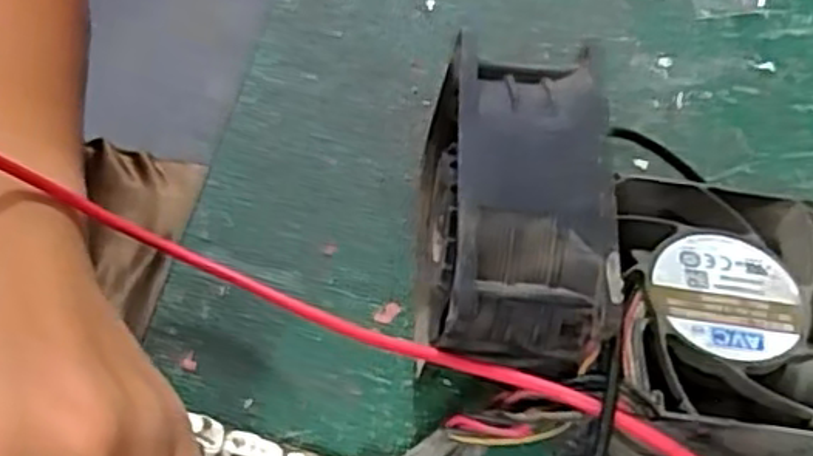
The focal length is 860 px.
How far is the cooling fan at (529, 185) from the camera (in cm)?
24.7
